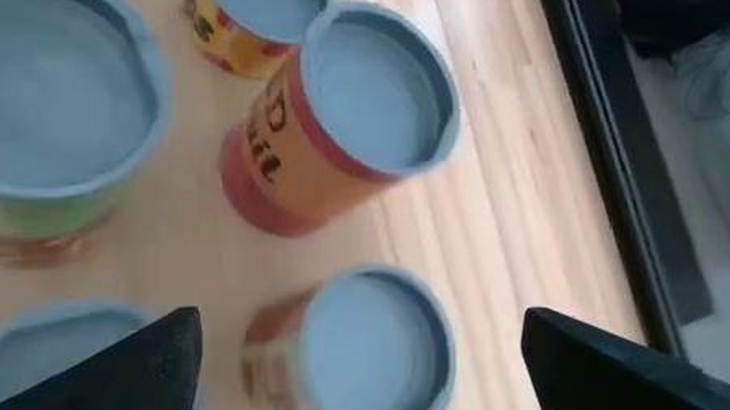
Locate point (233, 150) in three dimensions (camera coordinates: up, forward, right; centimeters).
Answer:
(2.2, 21.8, -5.5)

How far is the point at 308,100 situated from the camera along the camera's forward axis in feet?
0.54

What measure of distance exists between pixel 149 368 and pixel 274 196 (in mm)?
133

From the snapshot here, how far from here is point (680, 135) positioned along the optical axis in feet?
7.88

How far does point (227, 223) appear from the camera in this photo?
0.23 meters

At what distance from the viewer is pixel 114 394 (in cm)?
6.5

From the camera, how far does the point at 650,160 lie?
7.270 feet

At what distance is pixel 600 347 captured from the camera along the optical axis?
8.8cm

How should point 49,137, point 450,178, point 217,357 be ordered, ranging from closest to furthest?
point 49,137 < point 217,357 < point 450,178

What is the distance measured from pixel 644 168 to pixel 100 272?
7.597ft

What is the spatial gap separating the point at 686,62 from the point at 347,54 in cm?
293.4

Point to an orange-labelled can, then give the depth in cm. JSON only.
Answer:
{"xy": [357, 355], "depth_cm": 17.9}

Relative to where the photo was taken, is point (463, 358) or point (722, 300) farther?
point (722, 300)

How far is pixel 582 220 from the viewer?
0.44 m

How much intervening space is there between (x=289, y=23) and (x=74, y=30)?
0.12 metres

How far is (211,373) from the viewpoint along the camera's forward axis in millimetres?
212

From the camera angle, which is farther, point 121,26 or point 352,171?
point 352,171

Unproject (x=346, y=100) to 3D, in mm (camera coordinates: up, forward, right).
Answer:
(35, 180, -7)
